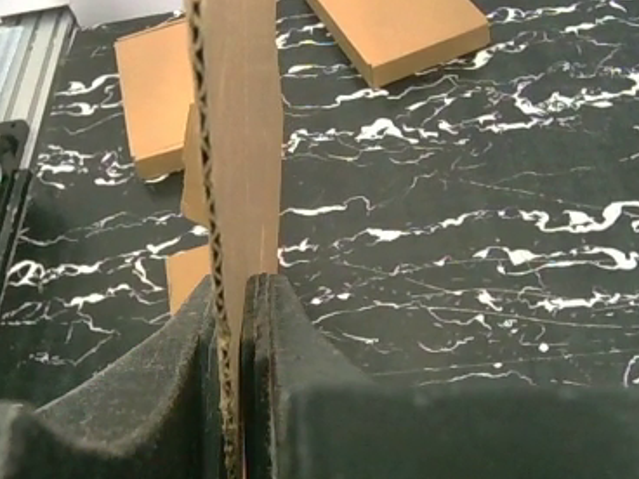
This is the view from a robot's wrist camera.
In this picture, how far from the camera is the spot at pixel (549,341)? 509 mm
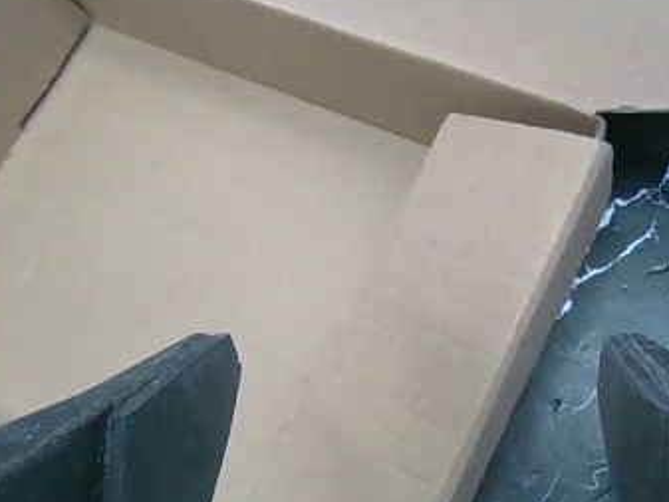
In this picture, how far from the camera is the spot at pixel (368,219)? 302 mm
